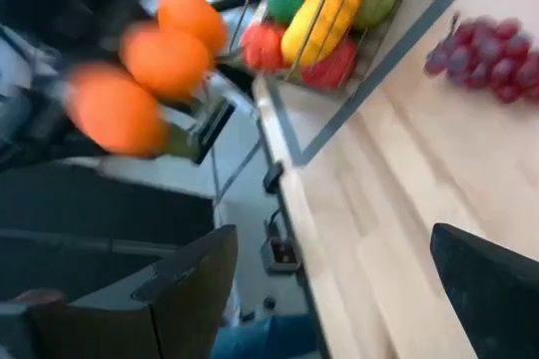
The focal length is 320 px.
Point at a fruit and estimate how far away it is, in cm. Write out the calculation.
Location: (165, 56)
Opposite edges: (145, 86), (179, 32)
Size in the image = √((179 - 145)² + (86 - 32)²) = 64 px
Real size ≈ 3.6 cm
Distance from the camera = focal length · real size / size in the image = 320 · 3.6 / 64 = 18.0 cm
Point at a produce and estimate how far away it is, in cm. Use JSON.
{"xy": [484, 56], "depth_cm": 26.2}
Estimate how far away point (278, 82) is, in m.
0.615
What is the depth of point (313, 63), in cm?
39.7
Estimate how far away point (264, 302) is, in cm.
194.6
